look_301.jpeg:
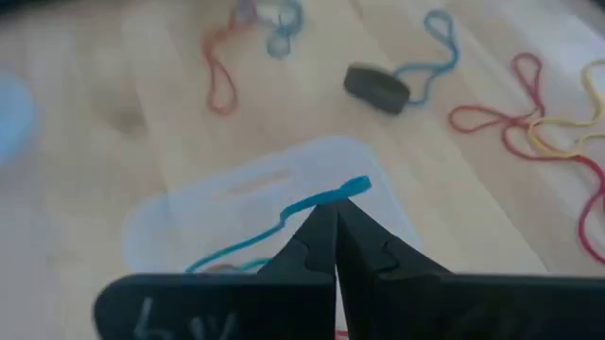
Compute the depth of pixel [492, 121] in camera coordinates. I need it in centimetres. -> 26.8
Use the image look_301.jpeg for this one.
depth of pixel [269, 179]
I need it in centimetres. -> 24.7
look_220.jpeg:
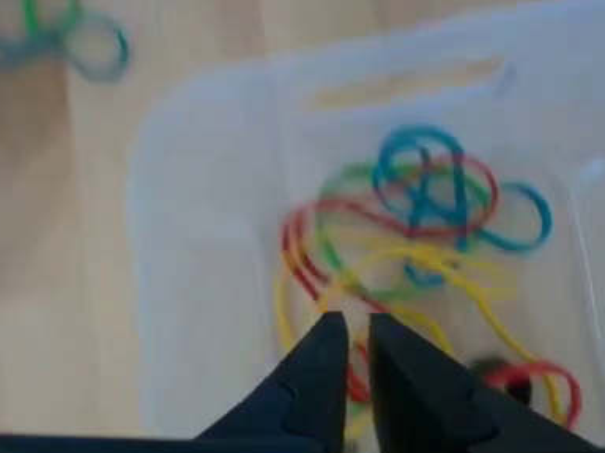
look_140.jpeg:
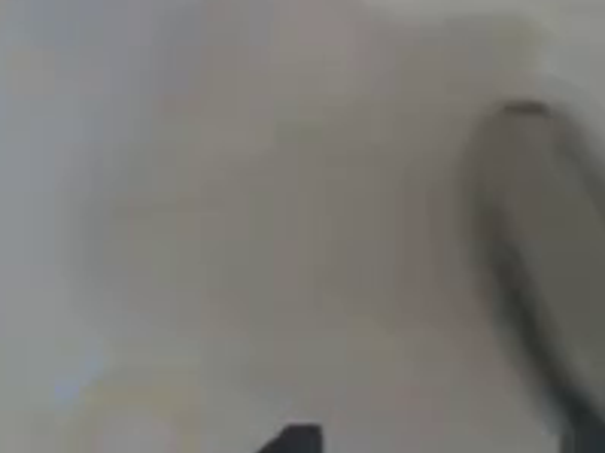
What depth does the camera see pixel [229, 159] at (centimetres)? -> 16.7
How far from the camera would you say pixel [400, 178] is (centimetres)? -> 16.3
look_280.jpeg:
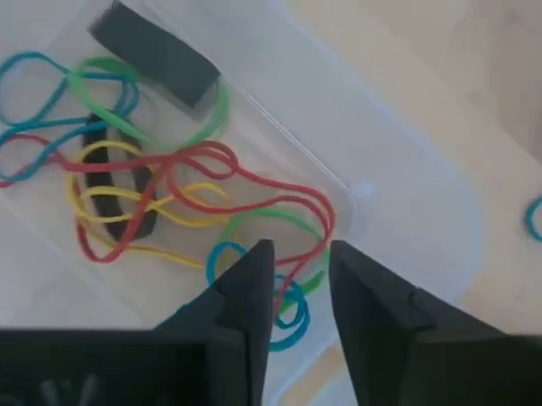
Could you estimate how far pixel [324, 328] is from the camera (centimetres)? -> 18.5
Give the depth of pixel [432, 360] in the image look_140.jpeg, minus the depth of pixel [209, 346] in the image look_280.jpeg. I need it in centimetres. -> 13.0
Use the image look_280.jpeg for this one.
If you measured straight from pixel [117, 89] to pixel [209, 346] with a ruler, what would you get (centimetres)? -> 16.8
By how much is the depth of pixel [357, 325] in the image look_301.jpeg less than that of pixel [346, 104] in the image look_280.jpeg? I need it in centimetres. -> 10.9
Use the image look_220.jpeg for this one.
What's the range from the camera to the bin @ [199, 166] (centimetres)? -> 21.4
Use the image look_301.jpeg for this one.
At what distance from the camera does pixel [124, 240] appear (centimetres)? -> 22.8
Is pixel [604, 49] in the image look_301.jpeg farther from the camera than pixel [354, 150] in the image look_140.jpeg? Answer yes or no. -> yes
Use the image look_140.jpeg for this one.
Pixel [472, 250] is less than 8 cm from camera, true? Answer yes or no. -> no
